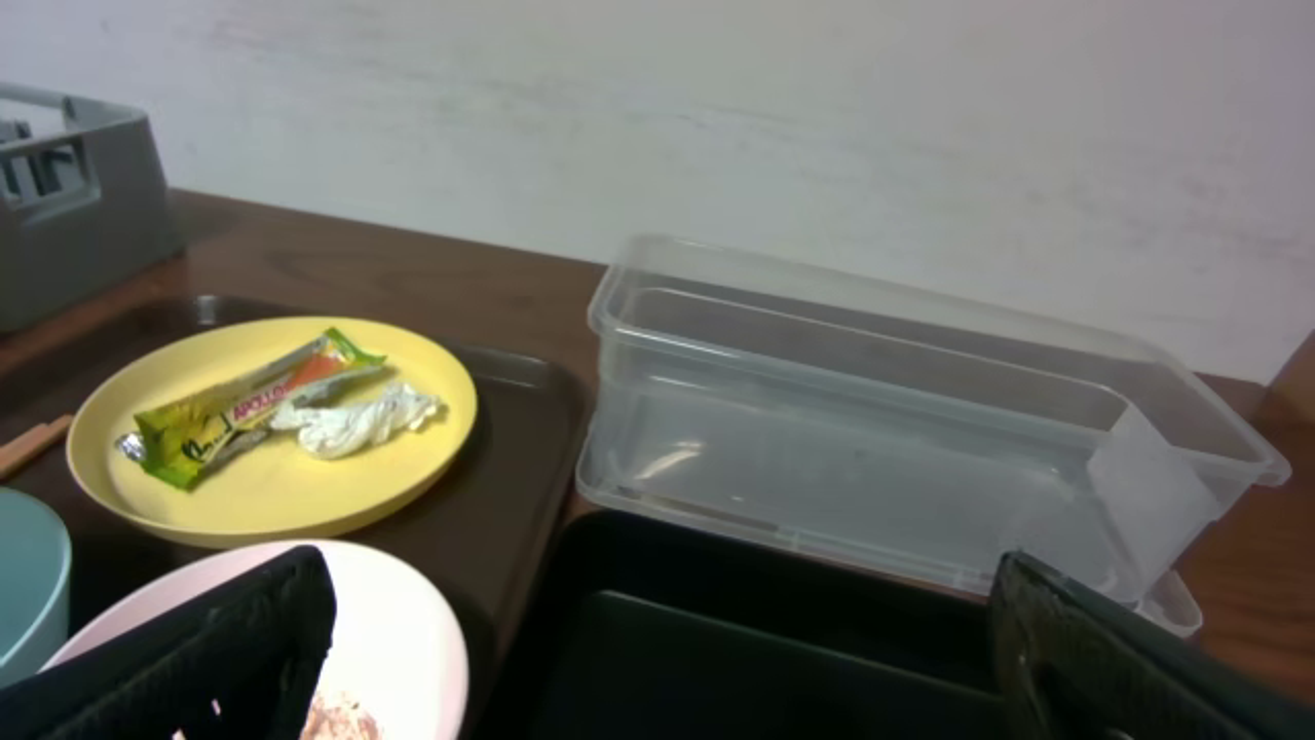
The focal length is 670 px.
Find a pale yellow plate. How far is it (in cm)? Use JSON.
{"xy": [280, 494], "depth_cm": 31.5}
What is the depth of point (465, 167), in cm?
59.3
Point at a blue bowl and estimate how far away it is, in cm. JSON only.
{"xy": [33, 535], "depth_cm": 23.1}
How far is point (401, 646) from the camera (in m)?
0.233
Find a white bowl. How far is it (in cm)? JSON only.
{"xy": [395, 664], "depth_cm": 23.2}
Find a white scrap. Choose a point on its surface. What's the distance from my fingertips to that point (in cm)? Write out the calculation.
Where the fingertips would meet: at (650, 611), depth ~ 9.5 cm
White scrap: at (358, 424), depth ~ 34.9 cm
Forward = object depth - fingertip depth = 34.9 - 9.5 = 25.4 cm
Right of the fingertips ~ -15.3 cm
Down from the fingertips ~ -0.5 cm
Straight-line distance = sqrt(forward**2 + right**2 + down**2) = sqrt(25.4**2 + (-15.3)**2 + (-0.5)**2) = 29.7 cm
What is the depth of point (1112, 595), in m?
0.331
